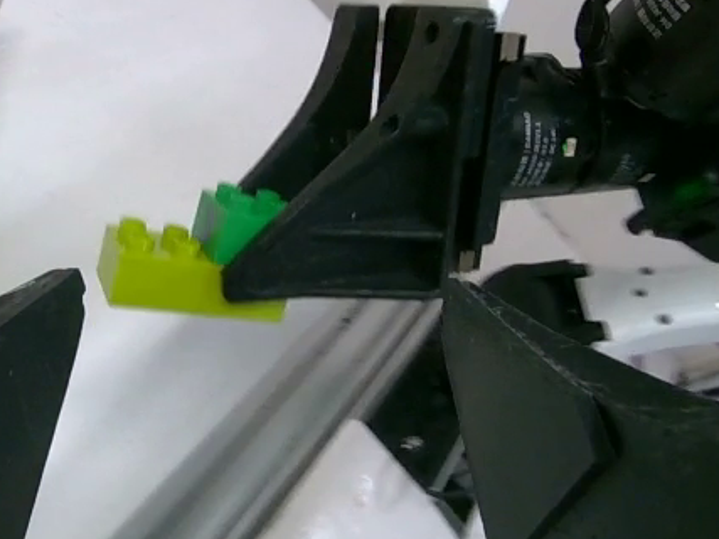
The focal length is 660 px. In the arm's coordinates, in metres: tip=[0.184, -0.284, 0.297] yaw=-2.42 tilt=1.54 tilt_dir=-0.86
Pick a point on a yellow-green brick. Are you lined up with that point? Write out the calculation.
Yellow-green brick: pixel (162, 270)
Going straight down, the gripper lands at: (5, 530)
Offset right in the picture: about -0.003 m
Offset up in the picture: about 0.041 m
Picture right, in the arm's axes = (cos(yaw), sin(yaw)) = (cos(-2.42), sin(-2.42)) = (-0.751, -0.661)
Picture up, in the arm's axes = (-sin(yaw), cos(yaw)) = (0.661, -0.751)
Move = offset right * picture right + offset up * picture up = -0.003 * (-0.751, -0.661) + 0.041 * (0.661, -0.751) = (0.029, -0.029) m
Goal = tip + move = (0.184, -0.284) + (0.029, -0.029) = (0.213, -0.313) m
Length of the move = sqrt(0.029^2 + (-0.029)^2) = 0.041 m
Lined up (within 0.02 m)? 0.041 >= 0.02, so no
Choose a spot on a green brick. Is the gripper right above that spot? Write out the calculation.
Green brick: pixel (229, 218)
Going straight down, the gripper lands at: (5, 530)
Offset right in the picture: about 0.014 m
Offset up in the picture: about 0.060 m
Picture right, in the arm's axes = (cos(yaw), sin(yaw)) = (cos(-2.42), sin(-2.42)) = (-0.751, -0.661)
Picture up, in the arm's axes = (-sin(yaw), cos(yaw)) = (0.661, -0.751)
Move = offset right * picture right + offset up * picture up = 0.014 * (-0.751, -0.661) + 0.060 * (0.661, -0.751) = (0.029, -0.054) m
Goal = tip + move = (0.184, -0.284) + (0.029, -0.054) = (0.213, -0.338) m
Length of the move = sqrt(0.029^2 + (-0.054)^2) = 0.061 m
Lined up (within 0.02 m)? 0.061 >= 0.02, so no
